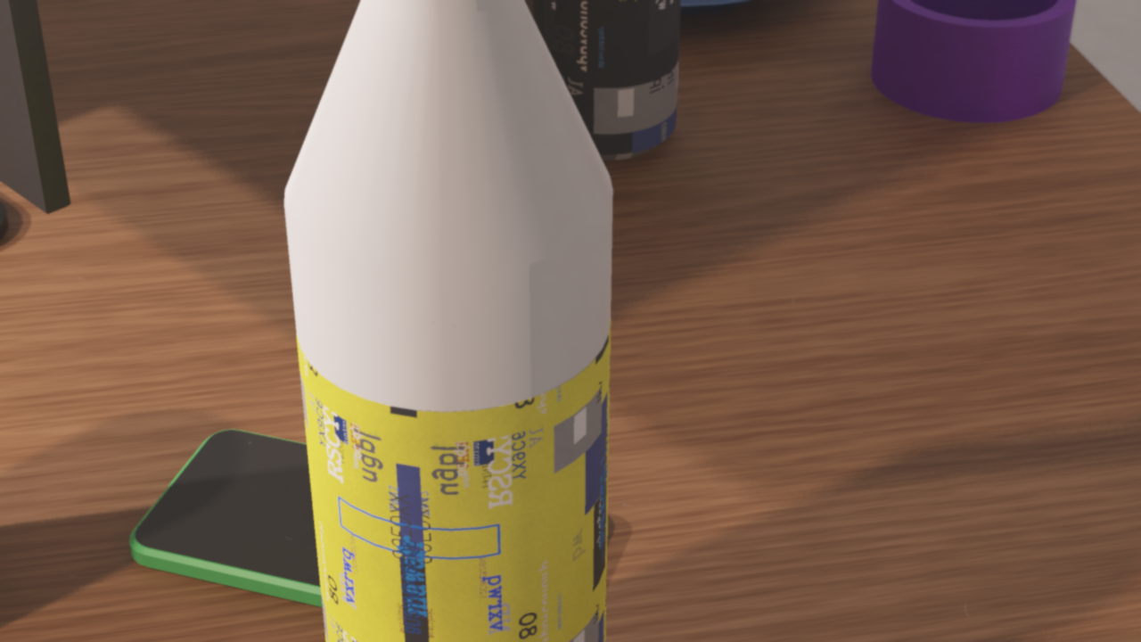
Query: Work out how far the spot at pixel (977, 167) is from the camera's viewpoint.
1) 24.1 cm
2) 13.0 cm
3) 44.6 cm
4) 82.6 cm
Result: 4
Query: Could you tell me how far apart the spot at pixel (964, 619) and the spot at pixel (358, 564) really are?
1) 13.1 cm
2) 21.9 cm
3) 36.5 cm
Result: 2
Query: What's the depth of the spot at pixel (896, 184) in this frame?
1) 120.6 cm
2) 265.5 cm
3) 179.0 cm
4) 81.3 cm
Result: 4
